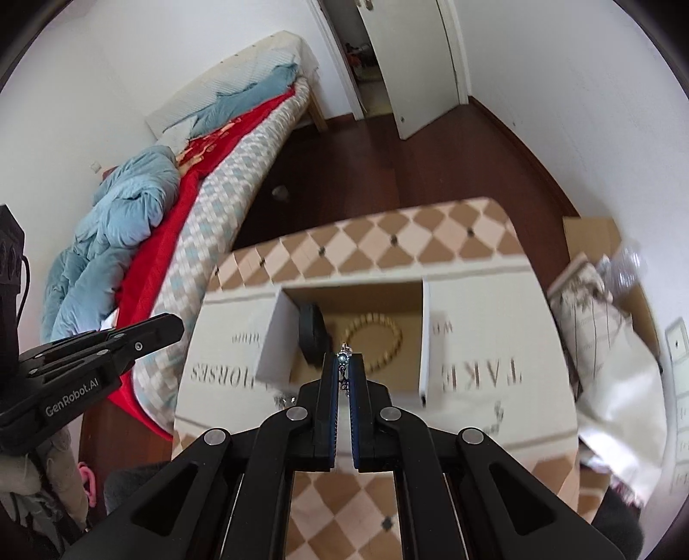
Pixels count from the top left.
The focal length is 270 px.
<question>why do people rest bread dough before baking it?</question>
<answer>so it can rise</answer>
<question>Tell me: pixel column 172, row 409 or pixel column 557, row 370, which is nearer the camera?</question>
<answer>Should be pixel column 557, row 370.</answer>
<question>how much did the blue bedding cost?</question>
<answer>i can't tell its price from the photo.</answer>
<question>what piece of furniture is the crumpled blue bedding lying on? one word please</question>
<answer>bed</answer>
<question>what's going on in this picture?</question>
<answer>a black gripper is holding something small and shiny over an open box on a table with a diamond-patterned cover, in a bedroom with a bed and an open door behind.</answer>
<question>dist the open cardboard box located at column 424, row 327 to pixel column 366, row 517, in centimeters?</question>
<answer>roughly 21.7 cm</answer>
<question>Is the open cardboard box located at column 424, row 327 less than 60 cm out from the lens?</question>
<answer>yes</answer>
